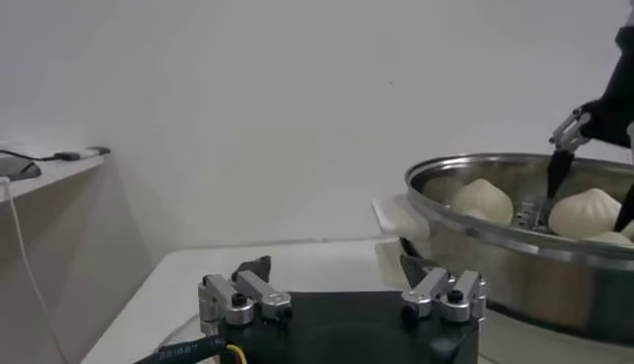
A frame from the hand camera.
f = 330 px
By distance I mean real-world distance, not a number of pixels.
Operator: Now find how far the spot at [513, 109] is from the spot at [543, 318]. No need to be exact.
Robot: Close to 0.53 m.
Operator: Estimate the camera's range to the spot at [432, 213]. No need to be exact.
Robot: Looks like 0.29 m.
Operator: Does the gap between the lens and the spot at [543, 318] exceed 0.5 m?
Robot: no
Operator: Along the viewing direction, how far away is the spot at [513, 109]? No need to be exact.
Robot: Depth: 0.64 m.
Operator: Depth estimate for the spot at [117, 117], please. No need to be exact.
Robot: Estimated at 0.62 m.
Operator: How far apart are the spot at [132, 170] and the spot at [214, 46] in real space, point to point? No need to be exact.
Robot: Estimated: 0.29 m.
Operator: The spot at [132, 170]: more than 0.32 m from the lens or not?
Robot: yes
Operator: Can you tell if the spot at [214, 46] is more than 1.1 m away from the camera?
Robot: no
